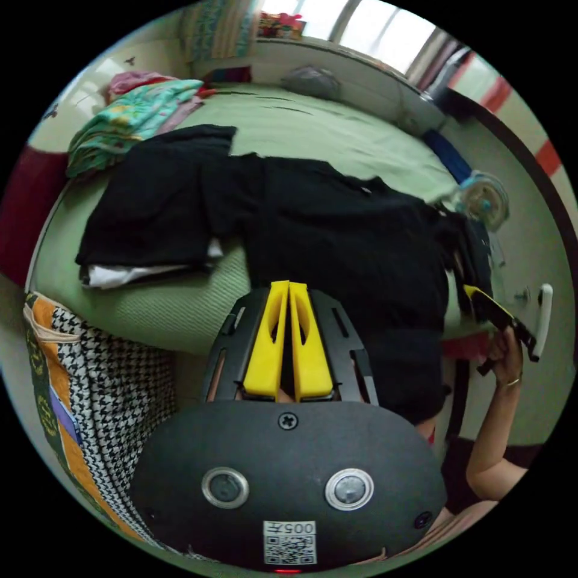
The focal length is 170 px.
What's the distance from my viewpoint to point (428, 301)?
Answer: Its depth is about 0.315 meters.
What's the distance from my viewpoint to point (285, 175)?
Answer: Its depth is about 0.315 meters.
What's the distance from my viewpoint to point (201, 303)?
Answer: Its depth is about 0.250 meters.
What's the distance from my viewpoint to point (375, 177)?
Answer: Its depth is about 0.375 meters.
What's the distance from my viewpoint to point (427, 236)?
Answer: Its depth is about 0.372 meters.
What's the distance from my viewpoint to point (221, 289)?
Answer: Its depth is about 0.259 meters.
